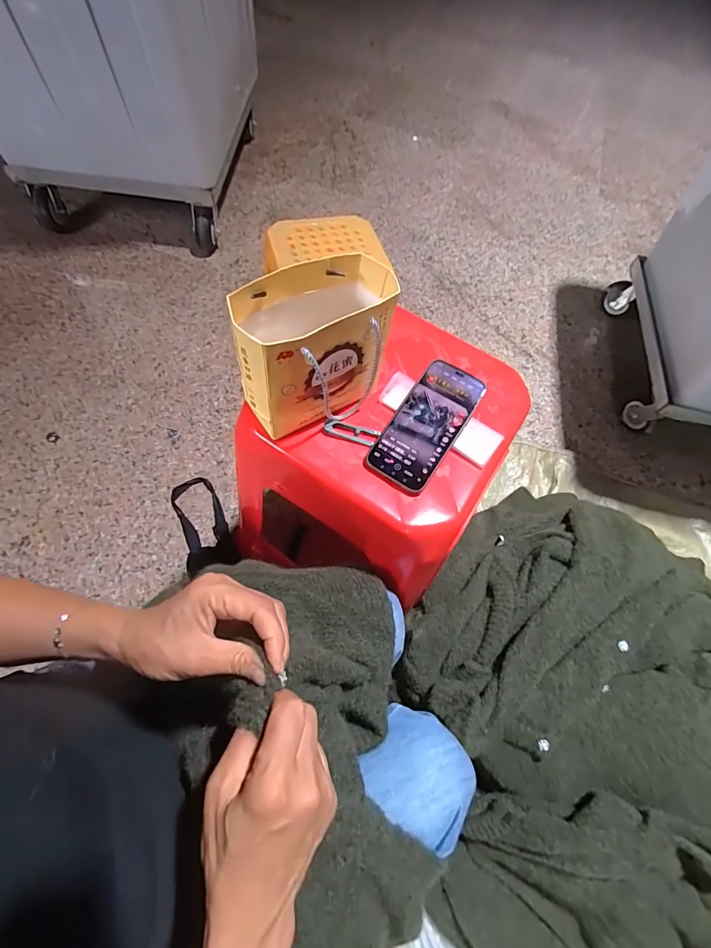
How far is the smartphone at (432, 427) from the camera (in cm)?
48.5
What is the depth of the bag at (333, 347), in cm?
45.3
